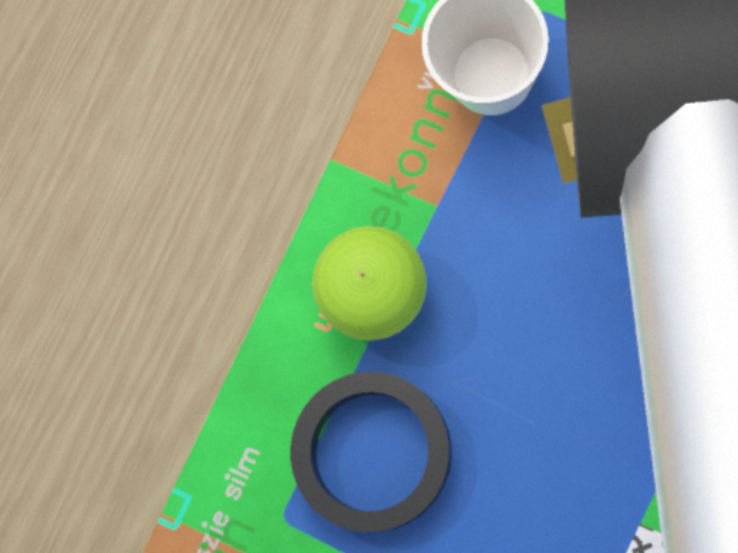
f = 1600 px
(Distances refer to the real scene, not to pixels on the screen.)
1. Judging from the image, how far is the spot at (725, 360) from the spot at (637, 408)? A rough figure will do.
About 0.45 meters apart.
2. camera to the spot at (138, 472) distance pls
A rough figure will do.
Its depth is about 1.83 meters.
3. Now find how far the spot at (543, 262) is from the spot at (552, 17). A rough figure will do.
Approximately 0.17 meters.
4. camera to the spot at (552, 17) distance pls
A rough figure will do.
Approximately 1.08 meters.
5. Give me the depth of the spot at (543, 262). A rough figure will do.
The spot at (543, 262) sits about 1.05 meters away.
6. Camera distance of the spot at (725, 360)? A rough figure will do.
Somewhere near 0.58 meters.
